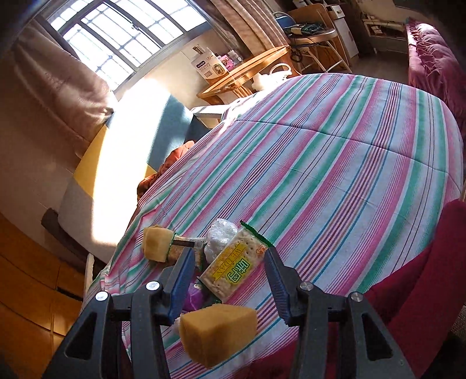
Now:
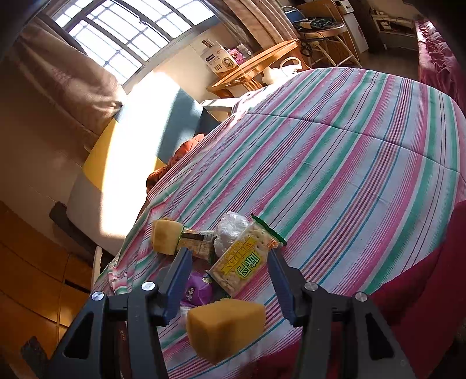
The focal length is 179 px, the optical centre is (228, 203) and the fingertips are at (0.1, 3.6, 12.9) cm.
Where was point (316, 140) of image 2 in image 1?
[304, 146]
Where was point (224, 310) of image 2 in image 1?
[217, 315]
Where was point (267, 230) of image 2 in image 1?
[256, 236]
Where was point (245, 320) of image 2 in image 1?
[238, 324]
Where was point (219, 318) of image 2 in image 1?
[212, 322]
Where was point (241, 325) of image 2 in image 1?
[234, 329]
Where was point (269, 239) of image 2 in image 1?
[258, 244]
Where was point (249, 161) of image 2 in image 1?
[238, 168]
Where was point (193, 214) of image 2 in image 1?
[183, 221]
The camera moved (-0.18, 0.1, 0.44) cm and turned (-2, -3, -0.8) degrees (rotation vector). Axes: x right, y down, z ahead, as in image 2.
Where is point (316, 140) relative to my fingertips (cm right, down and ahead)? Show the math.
Match in image 1: (304, 146)
Lens distortion: too large to triangulate
Depth ≈ 26.6 cm
Right of the camera ≈ 14.9 cm
Down from the camera ≈ -10.8 cm
From the fingertips = (right, down, depth) - fingertips = (14.9, -10.8, 26.6) - (0.1, 3.6, 12.9) = (14.8, -14.4, 13.7) cm
Would the fingertips close on that exact spot? no
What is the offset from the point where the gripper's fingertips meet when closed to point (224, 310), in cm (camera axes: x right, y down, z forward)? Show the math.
Match in image 1: (217, 315)
Lens distortion: too large to triangulate
Depth ≈ 14.2 cm
Right of the camera ≈ -0.4 cm
Down from the camera ≈ 9.7 cm
From the fingertips = (right, down, depth) - fingertips = (-0.4, 9.7, 14.2) - (0.1, 3.6, 12.9) = (-0.5, 6.1, 1.3) cm
Would the fingertips close on that exact spot? no
